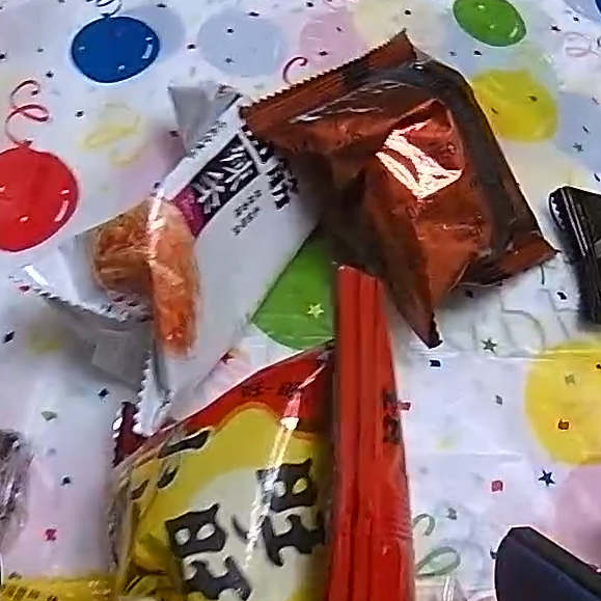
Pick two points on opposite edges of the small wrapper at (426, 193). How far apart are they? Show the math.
Actual span ≈ 8.7 cm
Endpoints: (331, 71), (495, 281)
Span in the image = √((495 − 331)² + (281 − 71)²) = 266 px
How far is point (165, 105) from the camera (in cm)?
29.2
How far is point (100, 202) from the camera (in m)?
0.265
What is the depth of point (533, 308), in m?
0.258
